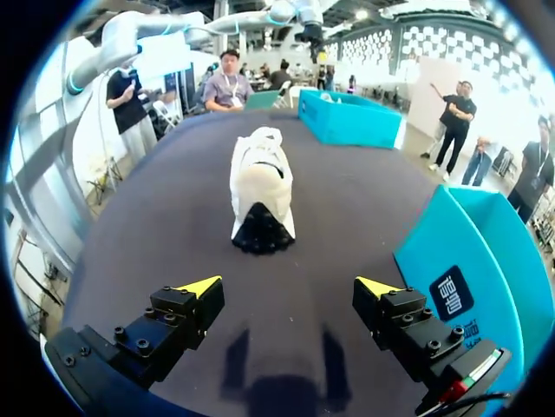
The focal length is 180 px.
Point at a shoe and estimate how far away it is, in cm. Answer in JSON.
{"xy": [261, 177], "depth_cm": 19.4}
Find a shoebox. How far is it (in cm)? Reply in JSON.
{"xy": [359, 122], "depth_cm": 49.4}
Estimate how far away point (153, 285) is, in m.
0.194
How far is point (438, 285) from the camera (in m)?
0.150
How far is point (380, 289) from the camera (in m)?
0.089
